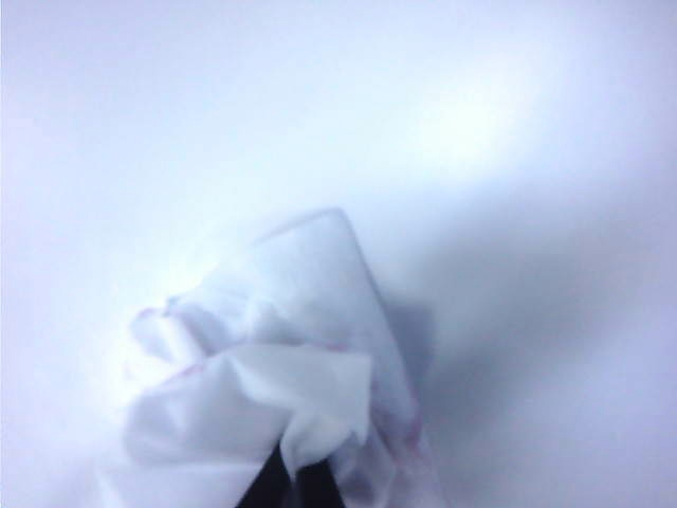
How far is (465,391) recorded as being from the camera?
10.6 cm

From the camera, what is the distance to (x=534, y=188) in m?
0.098

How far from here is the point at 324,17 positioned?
10.1 cm

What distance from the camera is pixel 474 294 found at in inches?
4.06

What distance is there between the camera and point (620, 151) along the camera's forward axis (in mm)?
95

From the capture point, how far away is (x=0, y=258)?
0.123 metres

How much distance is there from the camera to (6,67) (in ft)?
0.377

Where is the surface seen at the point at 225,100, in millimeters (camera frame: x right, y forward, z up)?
(-26, 107, 34)

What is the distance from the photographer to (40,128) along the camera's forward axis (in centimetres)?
11.6

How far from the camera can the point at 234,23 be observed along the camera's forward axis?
104 mm
